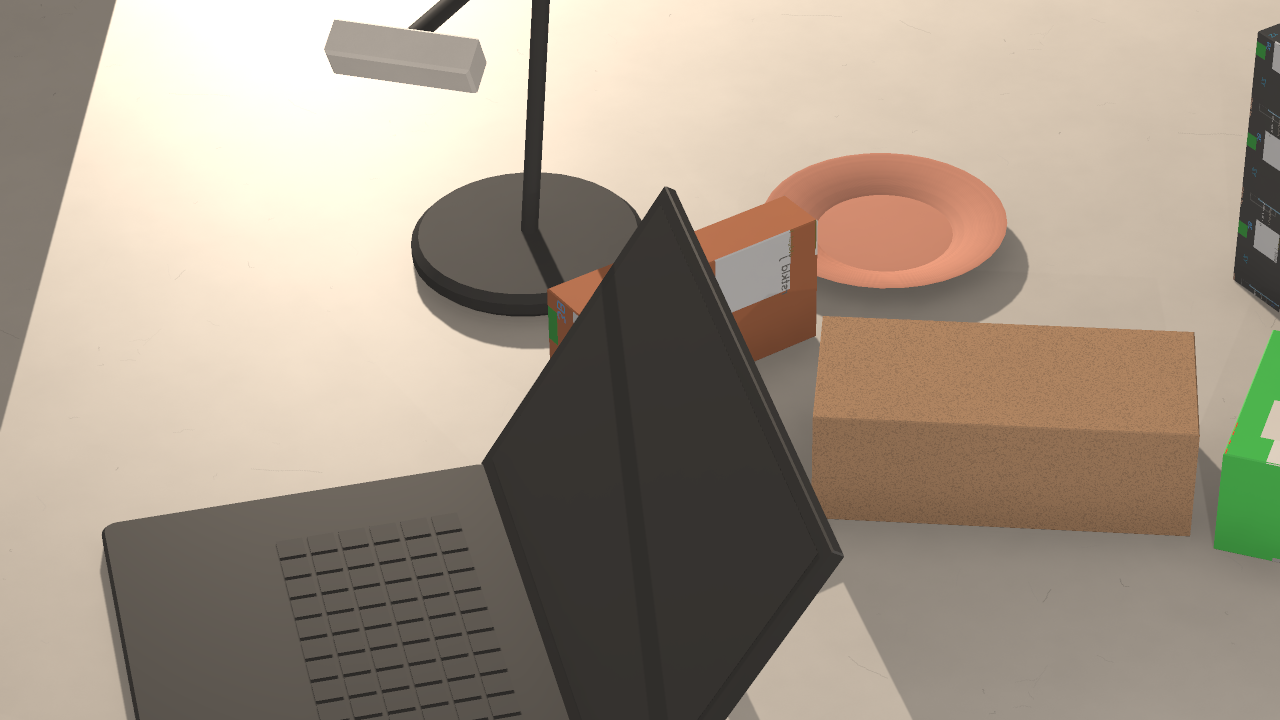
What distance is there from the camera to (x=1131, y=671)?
1.997 meters

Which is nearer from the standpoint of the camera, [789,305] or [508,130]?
[789,305]

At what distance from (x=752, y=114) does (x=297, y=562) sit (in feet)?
1.942

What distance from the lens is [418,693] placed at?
6.471 ft

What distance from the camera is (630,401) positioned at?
2012mm

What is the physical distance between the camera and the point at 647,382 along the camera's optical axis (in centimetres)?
200.2

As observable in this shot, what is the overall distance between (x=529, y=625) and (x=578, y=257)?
14.67 inches

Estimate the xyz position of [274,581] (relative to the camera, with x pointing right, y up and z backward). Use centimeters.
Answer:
(-21.7, -13.1, -205.7)

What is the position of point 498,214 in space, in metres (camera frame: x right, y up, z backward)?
(-0.096, 0.099, -2.362)

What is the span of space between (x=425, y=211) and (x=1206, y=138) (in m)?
0.557

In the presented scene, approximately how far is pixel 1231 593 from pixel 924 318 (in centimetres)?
32.9

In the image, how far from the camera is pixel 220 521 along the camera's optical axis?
2105 mm

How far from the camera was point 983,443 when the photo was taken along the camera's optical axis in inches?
81.47

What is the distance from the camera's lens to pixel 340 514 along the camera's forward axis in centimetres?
210.8

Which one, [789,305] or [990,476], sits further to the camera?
[789,305]

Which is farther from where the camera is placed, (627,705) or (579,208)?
(579,208)

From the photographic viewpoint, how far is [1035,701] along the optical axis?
77.85 inches
